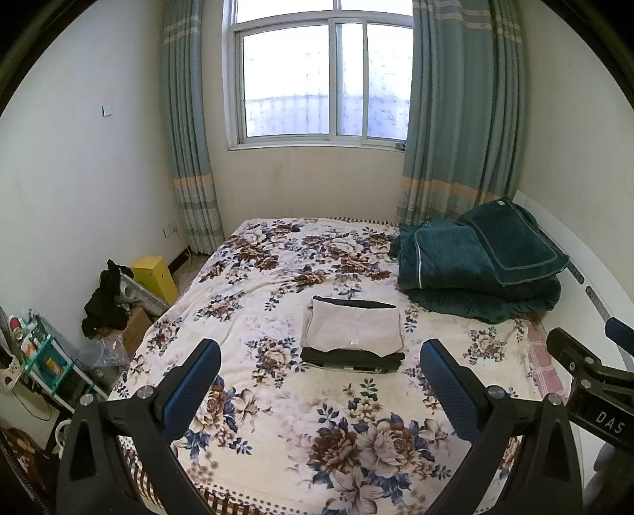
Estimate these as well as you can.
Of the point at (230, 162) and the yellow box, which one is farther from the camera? the point at (230, 162)
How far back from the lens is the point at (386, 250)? 129 centimeters
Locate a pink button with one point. pink button not found
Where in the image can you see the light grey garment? (355, 327)
